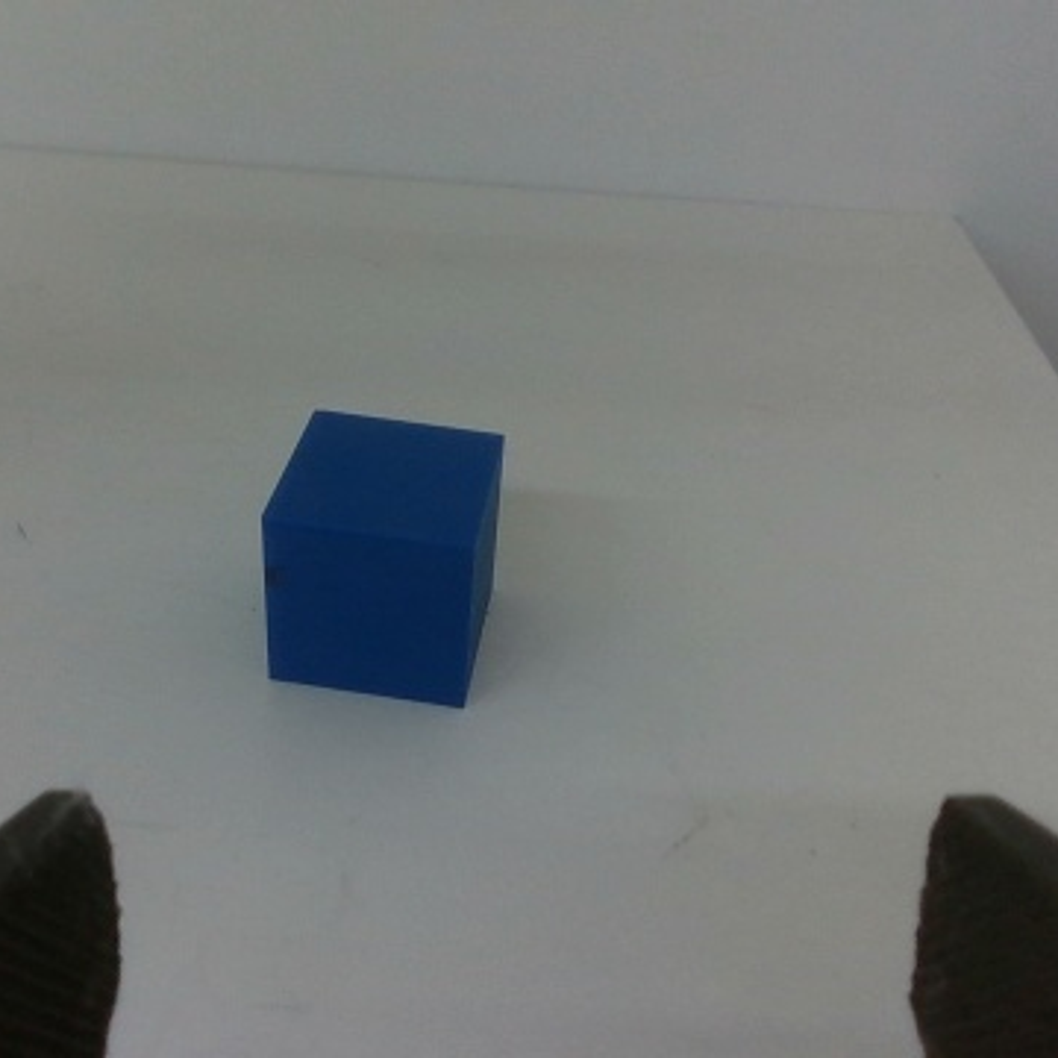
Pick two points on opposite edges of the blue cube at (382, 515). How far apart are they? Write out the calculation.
Actual size ≈ 6.8 cm
Endpoints: (359, 691), (395, 420)
Size in pixels = √((395 − 359)² + (691 − 420)²) = 273 px
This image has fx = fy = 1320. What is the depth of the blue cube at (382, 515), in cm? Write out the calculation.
Depth = focal length × actual size ÷ size in pixels = 1320 × 6.8 ÷ 273 = 32.9 cm
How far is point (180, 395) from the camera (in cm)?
44.6
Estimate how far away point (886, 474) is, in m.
0.423
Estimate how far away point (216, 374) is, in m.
0.459
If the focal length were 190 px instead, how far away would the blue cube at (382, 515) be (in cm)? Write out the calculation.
Depth = focal length × actual size ÷ size in pixels = 190 × 6.8 ÷ 273 = 4.7 cm
